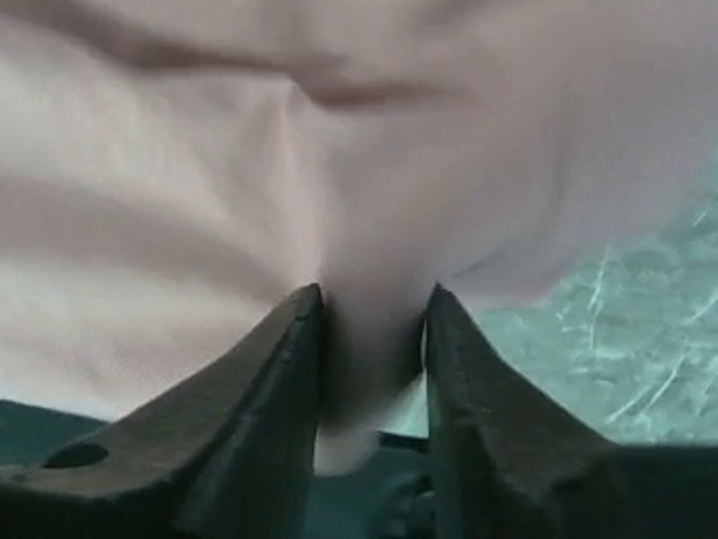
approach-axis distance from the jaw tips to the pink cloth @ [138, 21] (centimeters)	9.8
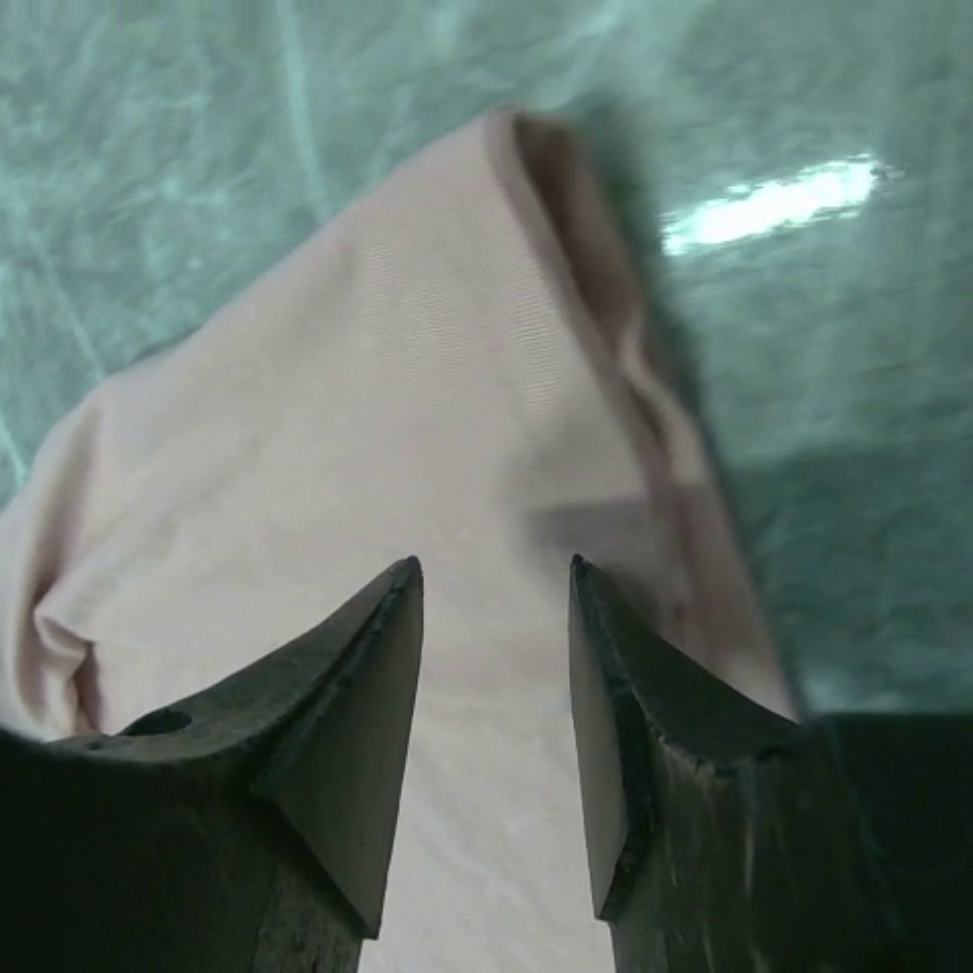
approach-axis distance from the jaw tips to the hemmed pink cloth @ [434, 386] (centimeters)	3.5
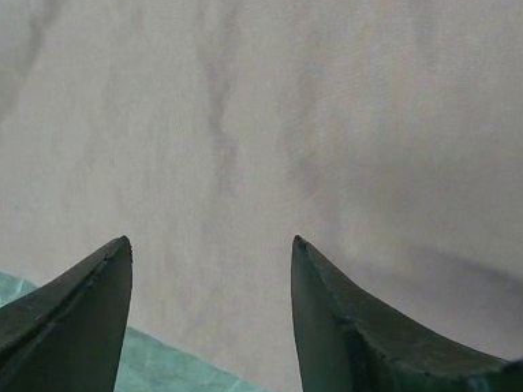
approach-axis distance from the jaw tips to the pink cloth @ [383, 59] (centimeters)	6.6
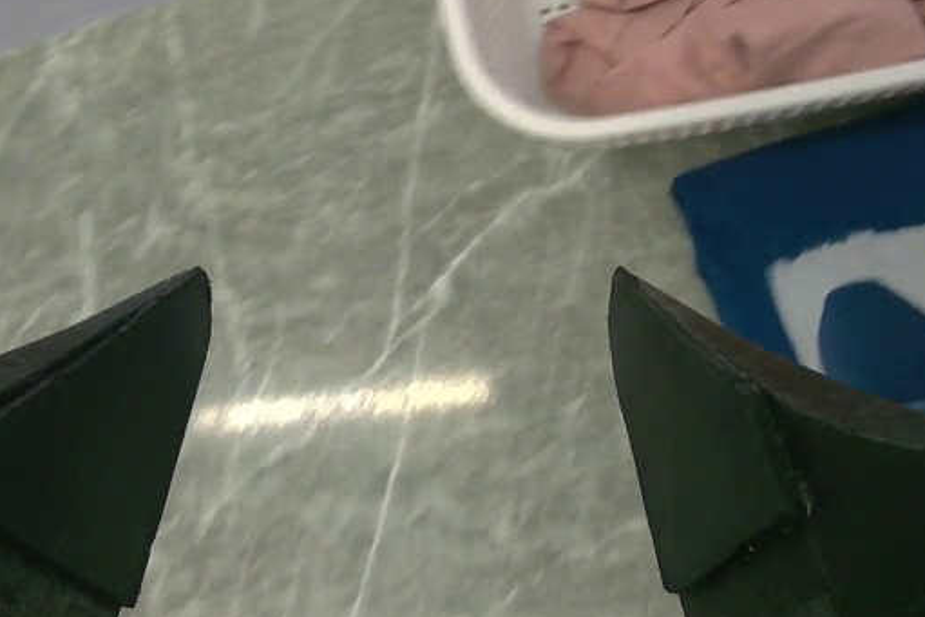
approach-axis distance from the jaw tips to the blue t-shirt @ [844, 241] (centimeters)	12.9
